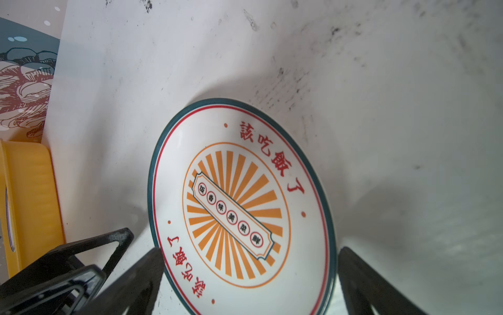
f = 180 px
Query: From fingertips to the plate seen at (241, 226), what's the distance? Reply in plain English.
Result: About 4.3cm.
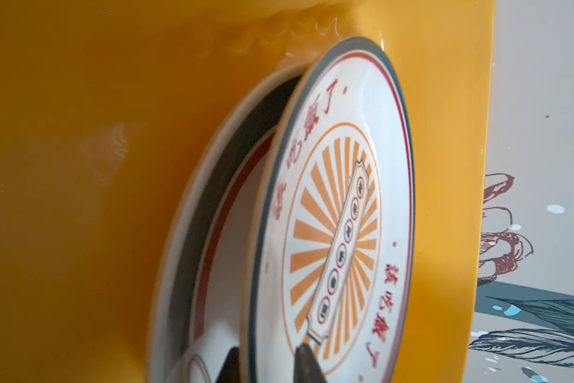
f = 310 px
Query: From fingertips to the plate seen at (329, 259), what's the distance? Reply in plain English.
Result: About 5.3cm.
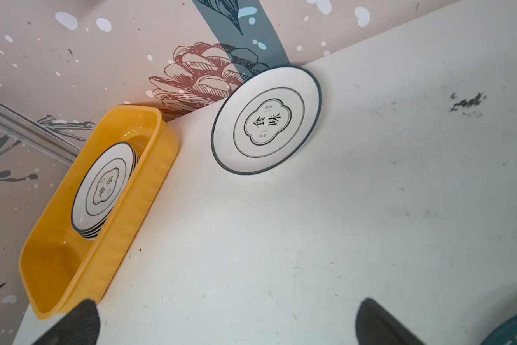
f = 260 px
Query: From fingertips to the plate seen at (266, 118), what's the distance? Reply in plain English.
Result: About 33.4cm.
